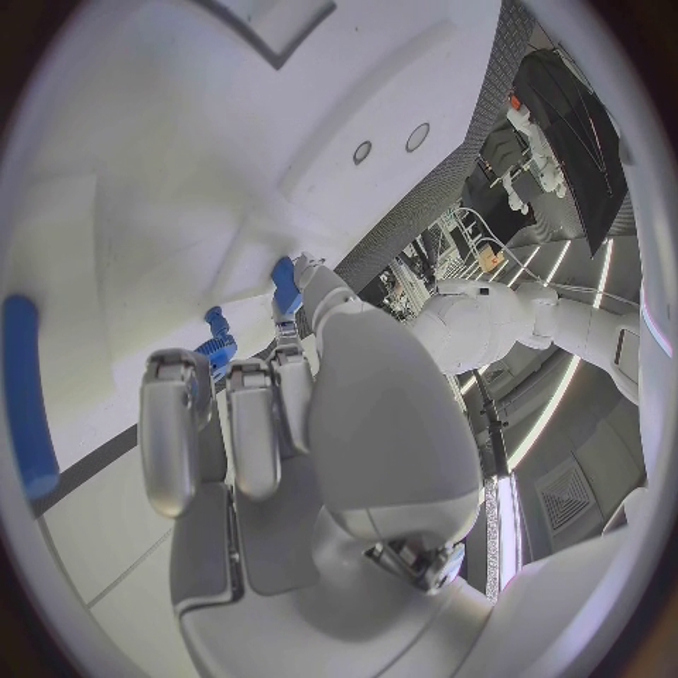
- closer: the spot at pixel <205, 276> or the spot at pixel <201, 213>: spot at pixel <201, 213>
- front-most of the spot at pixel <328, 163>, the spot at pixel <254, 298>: spot at pixel <328, 163>
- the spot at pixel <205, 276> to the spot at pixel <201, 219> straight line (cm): 3.4
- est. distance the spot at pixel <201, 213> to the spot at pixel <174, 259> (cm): 2.1
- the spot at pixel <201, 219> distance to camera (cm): 6.2
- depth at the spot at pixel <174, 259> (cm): 6.4
